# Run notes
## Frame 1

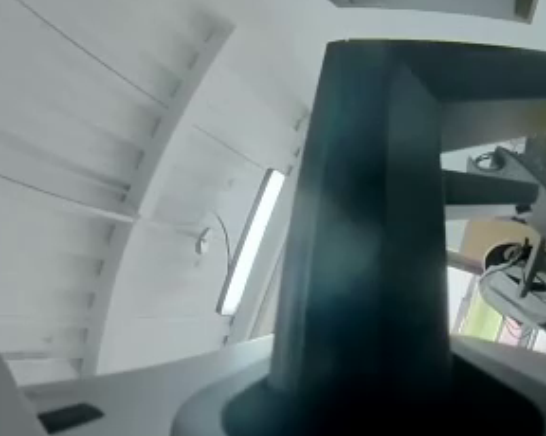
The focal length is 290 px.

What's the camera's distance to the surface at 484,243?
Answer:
1.80 m
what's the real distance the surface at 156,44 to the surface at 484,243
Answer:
2.64 m
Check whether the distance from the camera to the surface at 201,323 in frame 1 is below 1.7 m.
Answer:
nope
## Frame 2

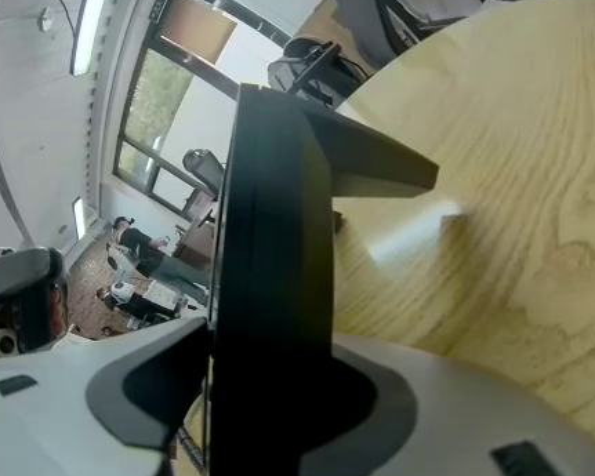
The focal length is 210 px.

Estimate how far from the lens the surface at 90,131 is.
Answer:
1.76 m
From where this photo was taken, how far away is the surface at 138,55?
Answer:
1.45 m
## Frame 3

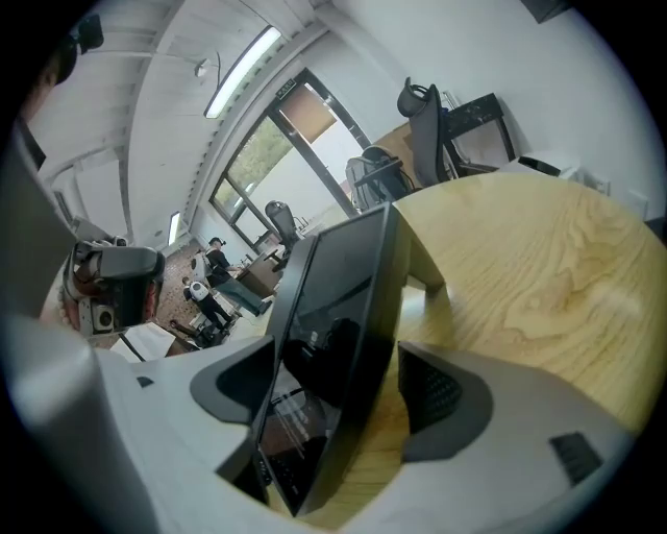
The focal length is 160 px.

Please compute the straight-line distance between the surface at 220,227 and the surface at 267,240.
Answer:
1.14 m
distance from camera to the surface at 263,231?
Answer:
3.19 m
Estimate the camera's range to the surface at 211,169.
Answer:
2.14 m
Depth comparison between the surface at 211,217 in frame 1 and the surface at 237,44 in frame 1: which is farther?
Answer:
the surface at 211,217 in frame 1
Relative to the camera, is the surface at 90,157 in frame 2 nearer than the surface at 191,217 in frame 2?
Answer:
yep
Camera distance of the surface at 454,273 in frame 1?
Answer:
2.26 m
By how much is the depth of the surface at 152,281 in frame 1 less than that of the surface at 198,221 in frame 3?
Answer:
0.84 m
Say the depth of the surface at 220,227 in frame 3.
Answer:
3.01 m
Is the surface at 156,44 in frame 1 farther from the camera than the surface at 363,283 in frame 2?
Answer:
yep
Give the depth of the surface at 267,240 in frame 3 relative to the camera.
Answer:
3.32 m
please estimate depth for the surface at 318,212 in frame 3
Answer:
2.70 m
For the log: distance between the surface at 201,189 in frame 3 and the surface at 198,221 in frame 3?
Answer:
0.98 m
